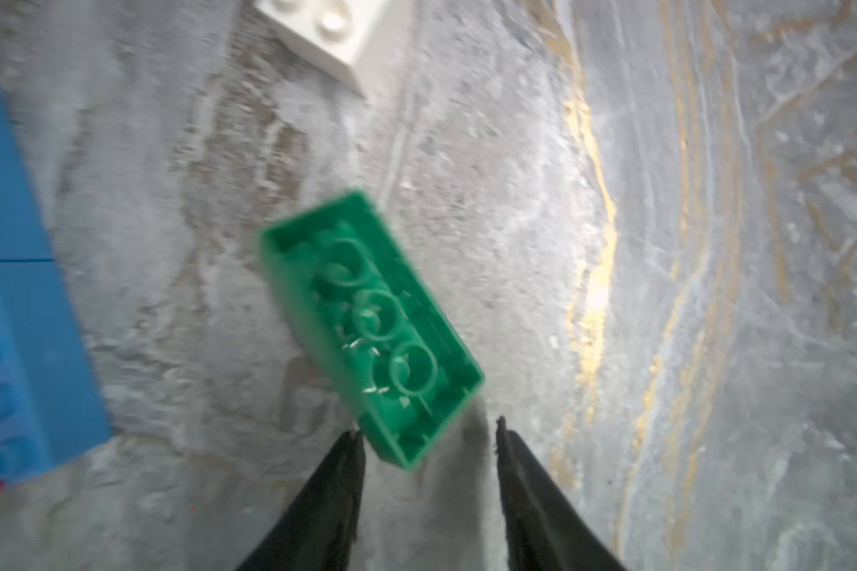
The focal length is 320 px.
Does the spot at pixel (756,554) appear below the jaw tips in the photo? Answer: Yes.
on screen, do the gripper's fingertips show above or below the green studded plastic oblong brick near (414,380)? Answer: In the shot, the gripper's fingertips are below the green studded plastic oblong brick near (414,380).
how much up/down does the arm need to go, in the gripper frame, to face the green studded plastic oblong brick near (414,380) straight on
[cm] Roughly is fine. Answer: I'd say 2 cm up.
